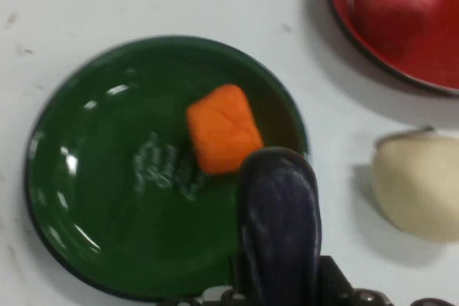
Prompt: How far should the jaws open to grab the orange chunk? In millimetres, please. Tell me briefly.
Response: The orange chunk measures 49 millimetres across.

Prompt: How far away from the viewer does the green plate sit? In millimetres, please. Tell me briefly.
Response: Along the camera's viewing axis, the green plate is 396 millimetres out.

